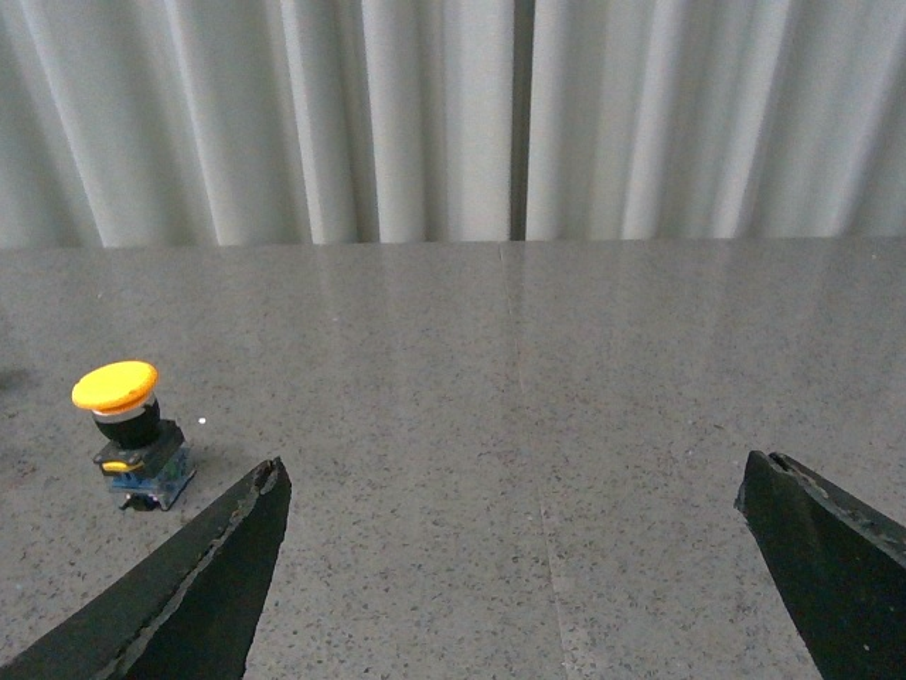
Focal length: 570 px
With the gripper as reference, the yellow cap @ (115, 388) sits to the left.
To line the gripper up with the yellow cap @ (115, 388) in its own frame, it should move 18 cm to the left and 9 cm down.
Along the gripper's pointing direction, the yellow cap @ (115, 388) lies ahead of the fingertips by 15 cm.
